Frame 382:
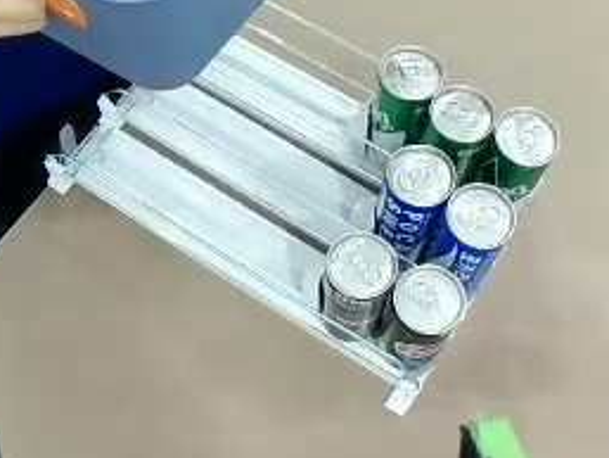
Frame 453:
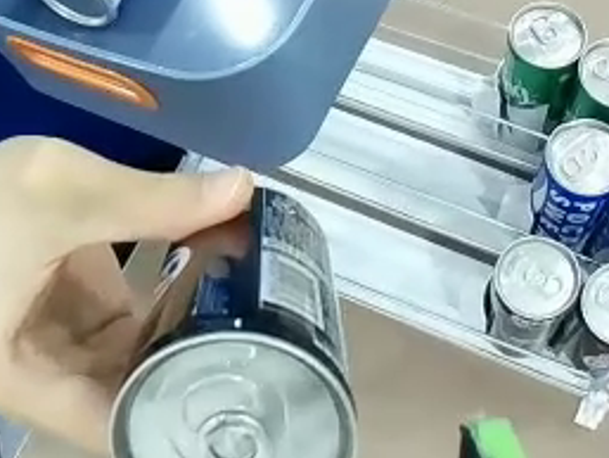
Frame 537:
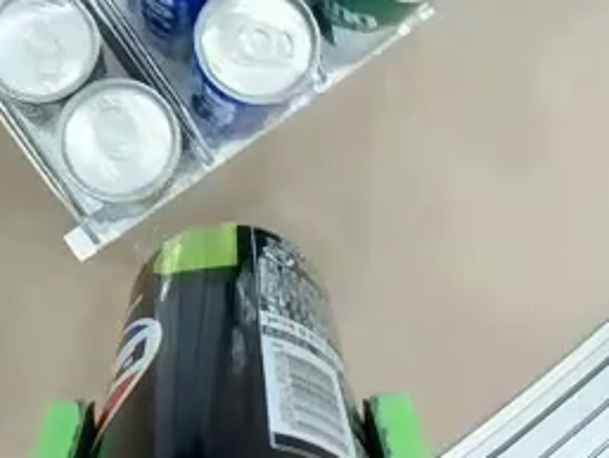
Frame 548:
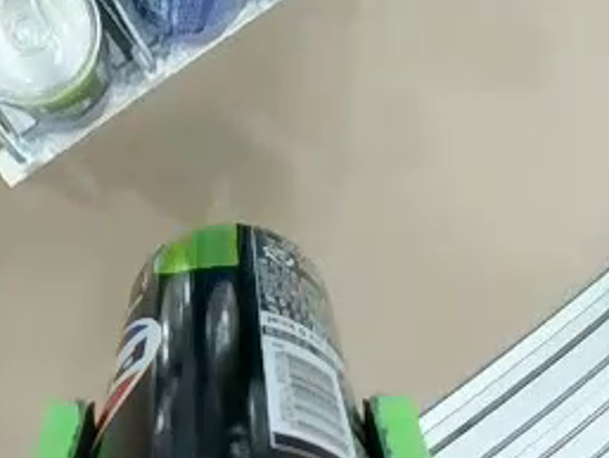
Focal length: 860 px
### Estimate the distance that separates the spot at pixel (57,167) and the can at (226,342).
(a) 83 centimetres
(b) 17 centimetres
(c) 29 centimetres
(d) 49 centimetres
(c)

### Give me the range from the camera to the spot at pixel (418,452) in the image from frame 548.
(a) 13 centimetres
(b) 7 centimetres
(a)

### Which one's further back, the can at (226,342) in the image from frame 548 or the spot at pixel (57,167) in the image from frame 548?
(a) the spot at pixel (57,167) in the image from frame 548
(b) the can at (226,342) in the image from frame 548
(a)

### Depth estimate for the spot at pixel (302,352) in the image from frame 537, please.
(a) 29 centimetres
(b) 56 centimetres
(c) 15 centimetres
(c)

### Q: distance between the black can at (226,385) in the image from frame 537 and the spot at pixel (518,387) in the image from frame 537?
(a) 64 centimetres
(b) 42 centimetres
(b)

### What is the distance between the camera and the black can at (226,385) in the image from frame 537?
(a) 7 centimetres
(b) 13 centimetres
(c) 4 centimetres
(b)

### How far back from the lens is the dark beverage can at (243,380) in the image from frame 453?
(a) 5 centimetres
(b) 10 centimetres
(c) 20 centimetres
(c)

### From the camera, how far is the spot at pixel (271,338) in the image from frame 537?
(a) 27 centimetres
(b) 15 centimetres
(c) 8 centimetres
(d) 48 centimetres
(b)

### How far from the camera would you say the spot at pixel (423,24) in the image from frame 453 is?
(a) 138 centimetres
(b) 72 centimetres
(b)

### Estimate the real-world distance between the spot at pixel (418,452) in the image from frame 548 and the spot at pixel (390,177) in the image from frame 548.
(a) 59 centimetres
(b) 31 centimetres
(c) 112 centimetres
(b)

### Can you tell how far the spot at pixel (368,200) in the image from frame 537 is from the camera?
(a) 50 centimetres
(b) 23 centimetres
(a)

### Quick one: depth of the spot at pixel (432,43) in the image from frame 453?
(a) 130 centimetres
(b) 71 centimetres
(b)

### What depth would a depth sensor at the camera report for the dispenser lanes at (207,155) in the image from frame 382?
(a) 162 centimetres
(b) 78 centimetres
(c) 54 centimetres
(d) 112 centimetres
(b)

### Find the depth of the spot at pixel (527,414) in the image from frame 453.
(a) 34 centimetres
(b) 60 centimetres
(b)

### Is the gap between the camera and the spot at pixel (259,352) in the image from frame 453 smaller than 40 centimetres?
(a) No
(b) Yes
(b)

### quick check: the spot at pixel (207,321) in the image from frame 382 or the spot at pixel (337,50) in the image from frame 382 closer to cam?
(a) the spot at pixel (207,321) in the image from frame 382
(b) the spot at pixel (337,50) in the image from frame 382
(a)

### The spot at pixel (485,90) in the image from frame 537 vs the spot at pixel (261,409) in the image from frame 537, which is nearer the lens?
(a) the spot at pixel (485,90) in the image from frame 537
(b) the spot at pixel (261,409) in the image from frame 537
(b)

